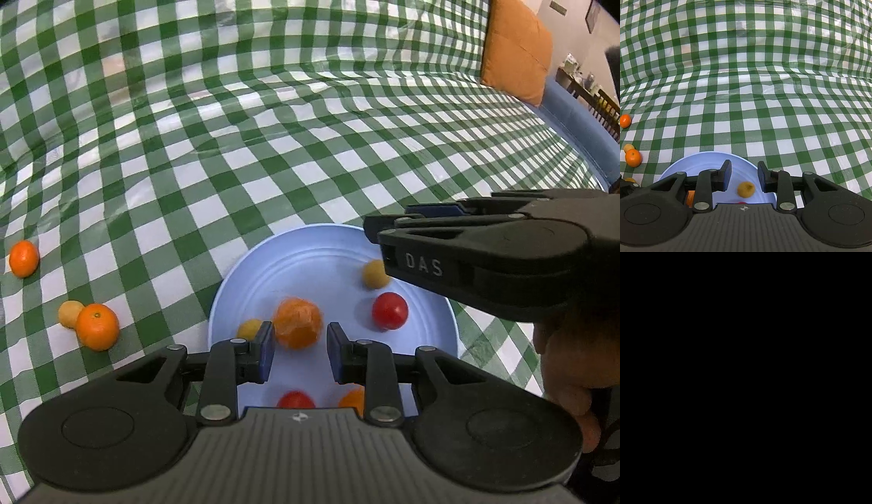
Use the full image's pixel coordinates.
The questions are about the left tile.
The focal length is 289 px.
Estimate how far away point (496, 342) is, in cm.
23.8
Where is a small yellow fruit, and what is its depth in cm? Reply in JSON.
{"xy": [71, 313], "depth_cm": 18.4}
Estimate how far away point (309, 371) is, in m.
0.21
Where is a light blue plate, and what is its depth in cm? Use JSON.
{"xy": [310, 252], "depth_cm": 25.9}
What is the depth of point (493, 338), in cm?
24.1
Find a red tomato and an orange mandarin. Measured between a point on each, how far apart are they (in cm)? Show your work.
Red tomato: at (296, 399), depth ≈ 18.1 cm
Orange mandarin: at (297, 322), depth ≈ 20.0 cm
Offset in the image plane ≈ 5.1 cm
Depth offset = 20.0 - 18.1 = 1.9 cm
Total distance = √(offset in the image plane² + depth offset²) = √(5.1² + 1.9²) = 5.4 cm
